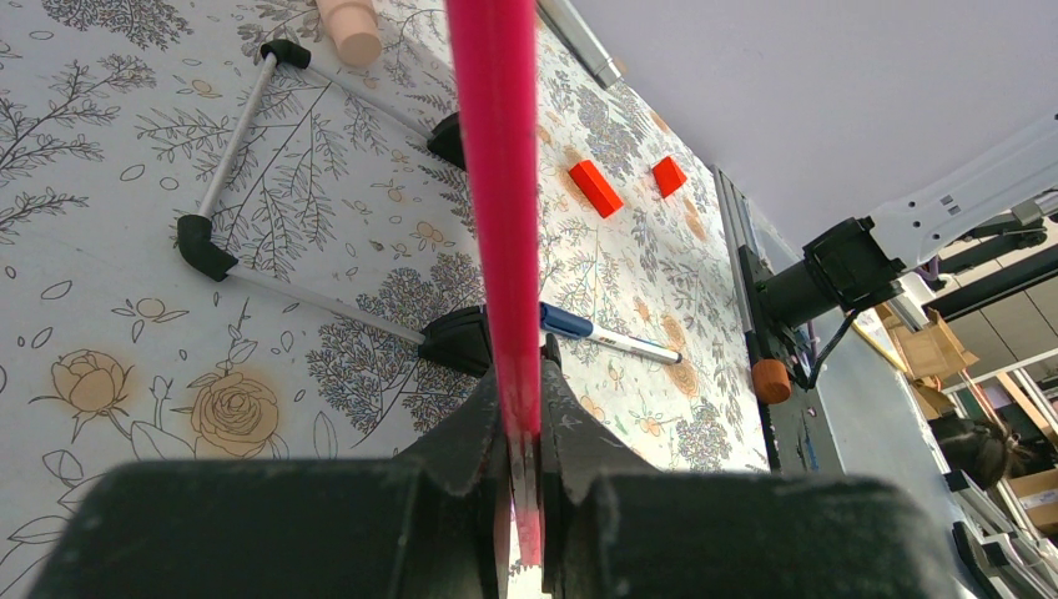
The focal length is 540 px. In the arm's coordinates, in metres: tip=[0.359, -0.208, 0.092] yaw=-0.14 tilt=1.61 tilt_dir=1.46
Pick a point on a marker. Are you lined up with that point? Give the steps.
Marker: pixel (560, 323)
Where the gripper would land if lowered vertically: (379, 477)
Offset right in the picture ≈ 0.087 m
Offset up in the picture ≈ 0.116 m
Picture right, in the arm's axes = (cos(yaw), sin(yaw)) = (cos(-0.14), sin(-0.14)) = (0.990, -0.140)
Picture up, in the arm's axes = (-sin(yaw), cos(yaw)) = (0.140, 0.990)
Move = offset right · picture right + offset up · picture up = 0.087 · (0.990, -0.140) + 0.116 · (0.140, 0.990) = (0.102, 0.103) m
New position = tip + move = (0.359, -0.208) + (0.102, 0.103) = (0.461, -0.105) m
Distance to move = √(0.102² + 0.103²) = 0.145 m
Lined up (within 0.02 m)? 0.145 ≥ 0.02, so no
